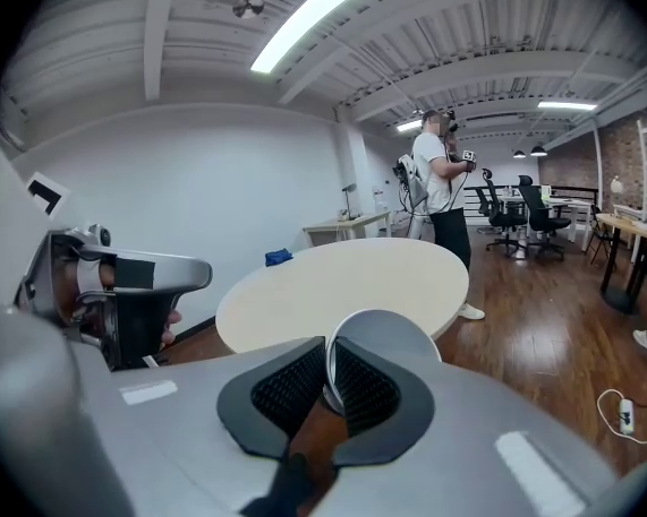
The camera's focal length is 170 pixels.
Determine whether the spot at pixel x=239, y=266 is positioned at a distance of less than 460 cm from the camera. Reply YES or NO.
YES
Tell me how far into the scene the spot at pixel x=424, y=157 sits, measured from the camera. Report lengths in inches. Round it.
The z-distance from the camera to the spot at pixel x=424, y=157 is 36 in.
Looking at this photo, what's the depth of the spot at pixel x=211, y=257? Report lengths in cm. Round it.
The distance from the camera to the spot at pixel x=211, y=257 is 173 cm.
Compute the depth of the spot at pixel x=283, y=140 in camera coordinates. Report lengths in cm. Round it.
From the viewpoint of this photo, the spot at pixel x=283, y=140 is 210 cm away.
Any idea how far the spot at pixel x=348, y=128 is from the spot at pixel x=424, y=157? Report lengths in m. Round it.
Measured in 3D, the distance from the spot at pixel x=348, y=128 to the spot at pixel x=424, y=157 is 2.41 m.
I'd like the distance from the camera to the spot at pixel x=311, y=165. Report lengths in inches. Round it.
From where the picture was taken, the spot at pixel x=311, y=165 is about 97 in away.
